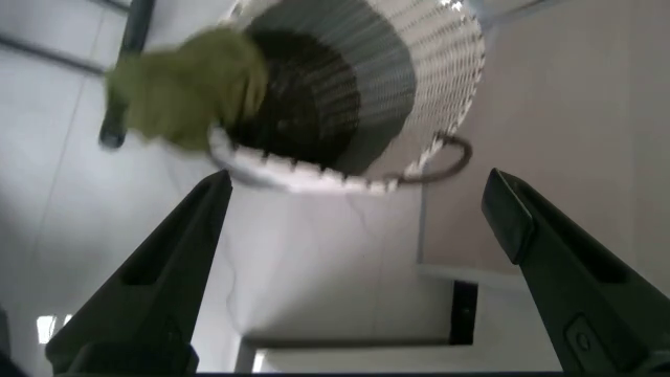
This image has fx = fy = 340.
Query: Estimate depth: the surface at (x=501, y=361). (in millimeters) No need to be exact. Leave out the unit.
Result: 1030
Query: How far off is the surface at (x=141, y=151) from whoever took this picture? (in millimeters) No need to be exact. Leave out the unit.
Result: 693
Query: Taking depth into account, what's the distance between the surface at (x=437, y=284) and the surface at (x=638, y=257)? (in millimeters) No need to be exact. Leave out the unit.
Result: 585
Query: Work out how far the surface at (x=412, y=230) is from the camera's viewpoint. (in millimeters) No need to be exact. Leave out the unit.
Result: 1132
